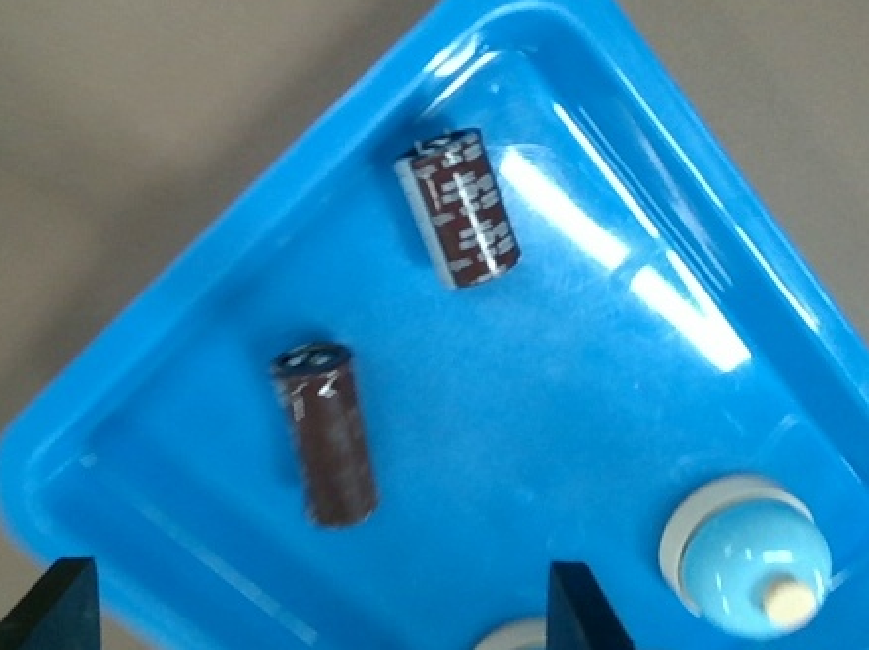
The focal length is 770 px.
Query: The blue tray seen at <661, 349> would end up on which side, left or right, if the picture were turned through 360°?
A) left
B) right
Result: B
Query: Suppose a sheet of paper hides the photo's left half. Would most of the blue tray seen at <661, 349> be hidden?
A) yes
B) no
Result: B
